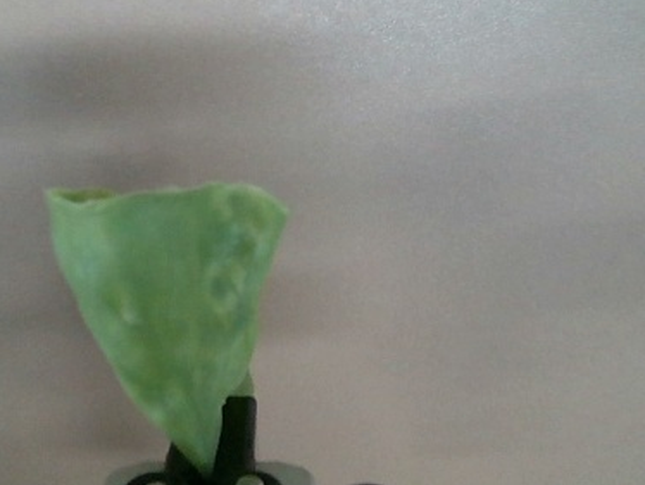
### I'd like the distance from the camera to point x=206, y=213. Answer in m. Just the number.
0.15

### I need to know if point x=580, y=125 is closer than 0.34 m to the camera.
Yep

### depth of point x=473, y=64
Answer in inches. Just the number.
9

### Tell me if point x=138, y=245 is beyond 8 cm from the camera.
Yep

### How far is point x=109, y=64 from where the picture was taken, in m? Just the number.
0.22

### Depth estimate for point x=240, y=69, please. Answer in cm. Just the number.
23

